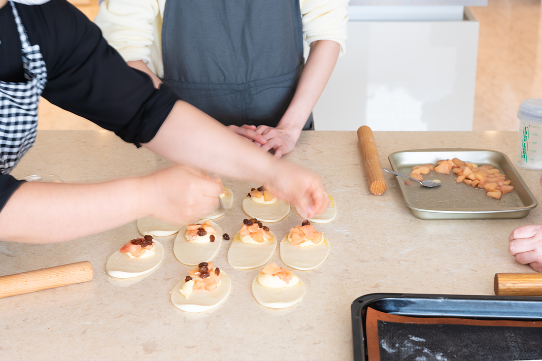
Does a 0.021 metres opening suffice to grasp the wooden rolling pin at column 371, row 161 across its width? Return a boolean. False
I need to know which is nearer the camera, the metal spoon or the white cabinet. The metal spoon.
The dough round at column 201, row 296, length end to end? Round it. 0.1 metres.
